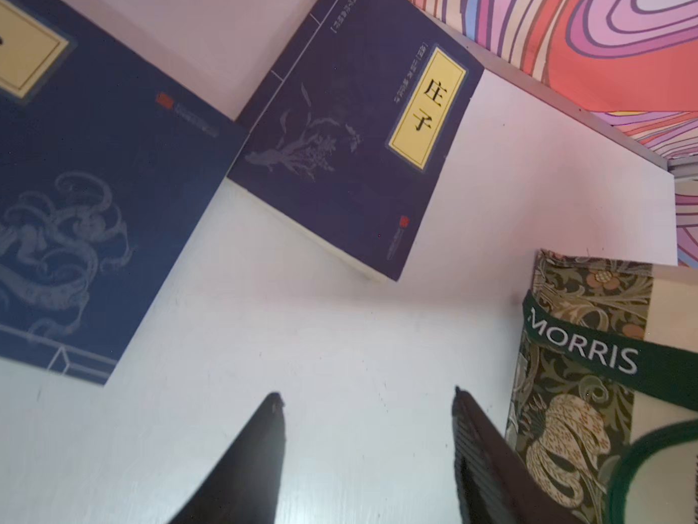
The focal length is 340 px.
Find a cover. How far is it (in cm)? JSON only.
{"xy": [355, 108], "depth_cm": 22.9}
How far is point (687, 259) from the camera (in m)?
0.61
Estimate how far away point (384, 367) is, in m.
0.25
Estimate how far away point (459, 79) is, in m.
0.27
